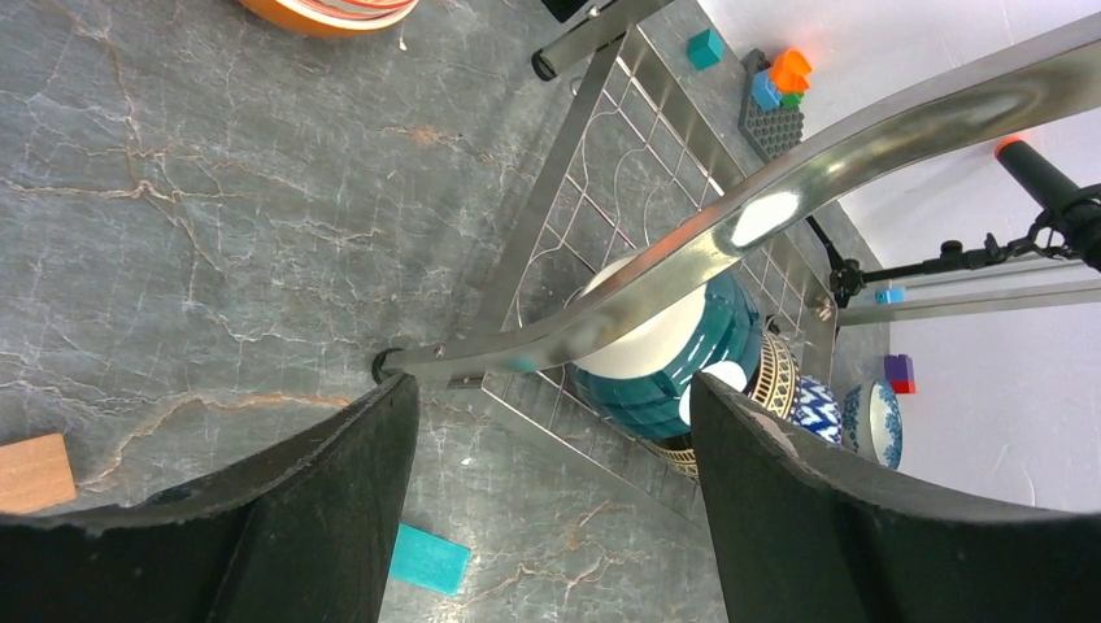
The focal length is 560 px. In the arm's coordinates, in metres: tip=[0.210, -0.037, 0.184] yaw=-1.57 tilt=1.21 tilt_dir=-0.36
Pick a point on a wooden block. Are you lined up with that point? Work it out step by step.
Wooden block: pixel (35, 474)
Going straight down, the gripper lands at: (307, 402)
Offset right in the image ≈ -0.097 m
Offset up in the image ≈ -0.027 m
Image right, in the arm's axes = (cos(yaw), sin(yaw)) = (cos(-1.57), sin(-1.57)) = (0.001, -1.000)
Image up, in the arm's axes = (-sin(yaw), cos(yaw)) = (1.000, 0.001)
Move = offset right * image right + offset up * image up = -0.097 * (0.001, -1.000) + (-0.027) * (1.000, 0.001) = (-0.027, 0.097) m
New position = tip + move = (0.210, -0.037) + (-0.027, 0.097) = (0.183, 0.060) m
Length of the move = sqrt((-0.027)^2 + 0.097^2) = 0.101 m
Lined up (within 0.02 m)? 0.101 >= 0.02, so no
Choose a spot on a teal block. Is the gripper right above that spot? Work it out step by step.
Teal block: pixel (430, 558)
Going straight down, the gripper lands at: (307, 402)
Offset right in the image ≈ 0.058 m
Offset up in the image ≈ -0.079 m
Image right, in the arm's axes = (cos(yaw), sin(yaw)) = (cos(-1.57), sin(-1.57)) = (0.001, -1.000)
Image up, in the arm's axes = (-sin(yaw), cos(yaw)) = (1.000, 0.001)
Move = offset right * image right + offset up * image up = 0.058 * (0.001, -1.000) + (-0.079) * (1.000, 0.001) = (-0.079, -0.058) m
New position = tip + move = (0.210, -0.037) + (-0.079, -0.058) = (0.131, -0.095) m
Length of the move = sqrt((-0.079)^2 + (-0.058)^2) = 0.098 m
Lined up (within 0.02 m)? 0.098 >= 0.02, so no
